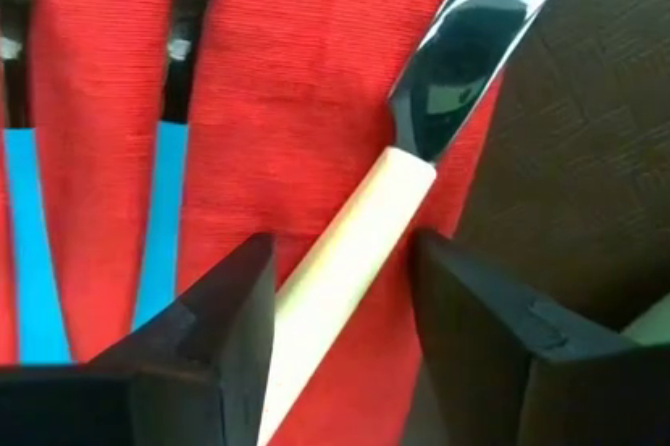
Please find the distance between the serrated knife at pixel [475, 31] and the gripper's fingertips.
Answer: about 5.0 centimeters
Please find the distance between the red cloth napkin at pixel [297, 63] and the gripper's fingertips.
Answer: about 4.0 centimeters
